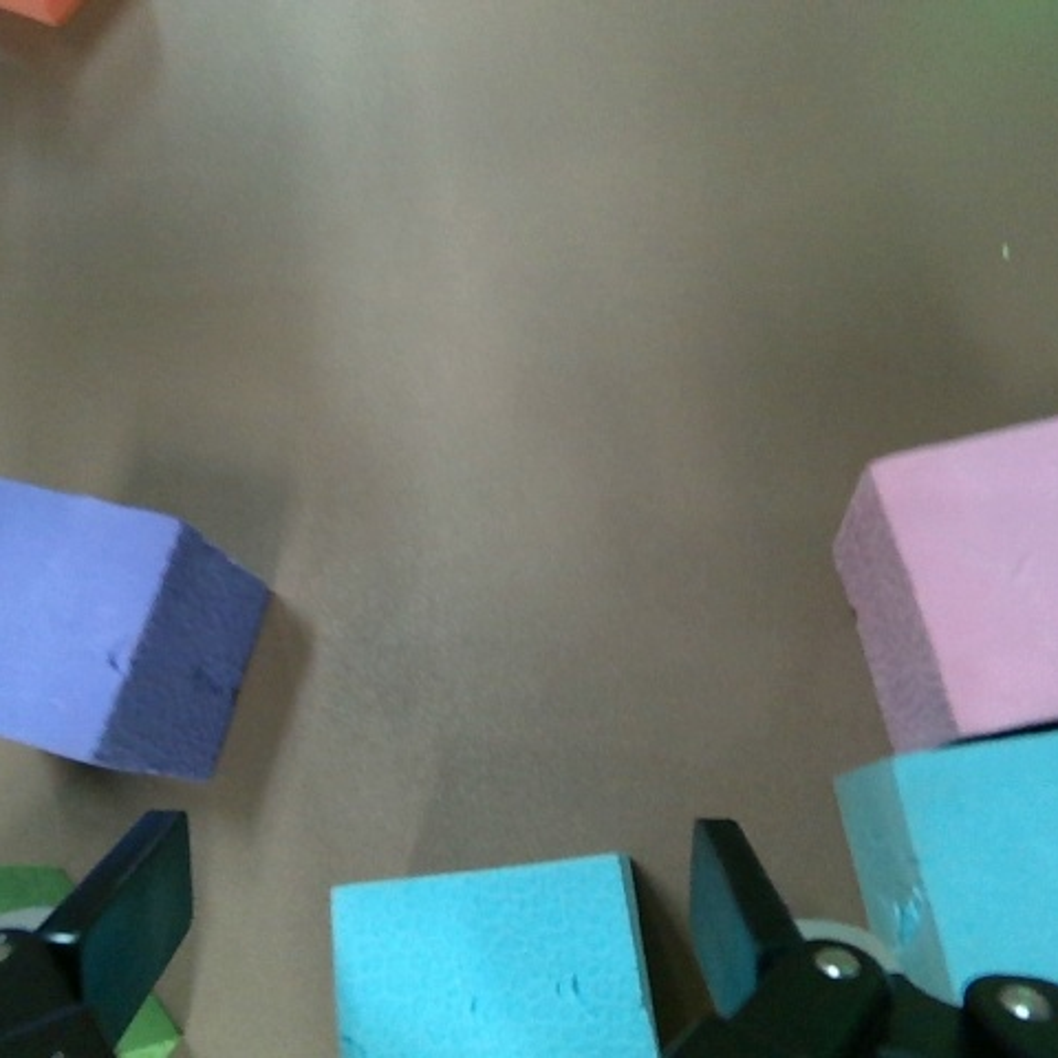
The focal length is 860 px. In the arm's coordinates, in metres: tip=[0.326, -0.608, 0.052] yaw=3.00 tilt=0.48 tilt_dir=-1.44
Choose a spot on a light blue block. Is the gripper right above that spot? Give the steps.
Light blue block: pixel (490, 964)
Where the gripper would land: (442, 861)
Offset right in the picture ≈ 0.009 m
Offset up in the picture ≈ -0.018 m
Picture right, in the arm's axes = (cos(yaw), sin(yaw)) = (cos(3.00), sin(3.00)) = (-0.990, 0.141)
Picture up, in the arm's axes = (-sin(yaw), cos(yaw)) = (-0.141, -0.990)
Move = offset right × picture right + offset up × picture up = 0.009 × (-0.990, 0.141) + (-0.018) × (-0.141, -0.990) = (-0.006, 0.019) m
Goal = tip + move = (0.326, -0.608) + (-0.006, 0.019) = (0.320, -0.589) m
Distance to move = √((-0.006)² + 0.019²) = 0.01992 m
Lined up (within 0.02 m)? 0.01992 < 0.02, so yes
